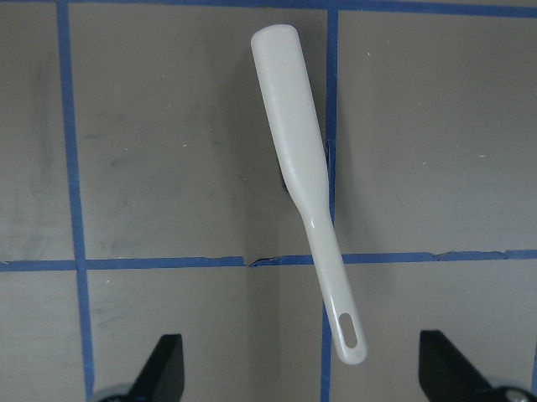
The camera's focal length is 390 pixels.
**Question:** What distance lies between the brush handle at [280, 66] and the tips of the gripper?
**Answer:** ~0.220 meters.

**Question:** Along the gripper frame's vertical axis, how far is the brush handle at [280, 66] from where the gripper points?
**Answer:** Up 0.151 meters.

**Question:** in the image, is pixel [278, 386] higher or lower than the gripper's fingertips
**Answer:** Lower.

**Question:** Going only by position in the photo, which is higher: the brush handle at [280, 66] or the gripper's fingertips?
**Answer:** The brush handle at [280, 66].

